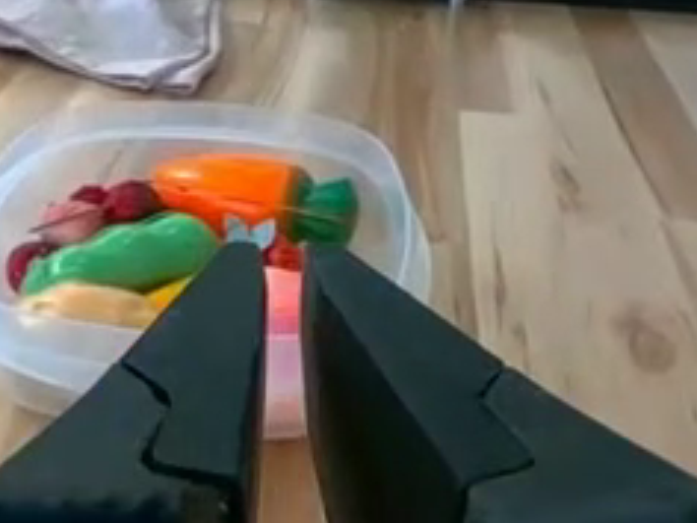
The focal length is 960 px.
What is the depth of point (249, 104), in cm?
56.6
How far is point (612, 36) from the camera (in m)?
0.675
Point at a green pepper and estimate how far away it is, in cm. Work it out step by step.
Position in the image: (149, 252)
Edges: (26, 282), (216, 238)
Apparent size = √((216 − 26)² + (282 − 238)²) = 195 px
Real size ≈ 7.8 cm
Distance from the camera = focal length × real size ÷ apparent size = 960 × 7.8 ÷ 195 = 38.4 cm
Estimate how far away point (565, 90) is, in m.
0.595
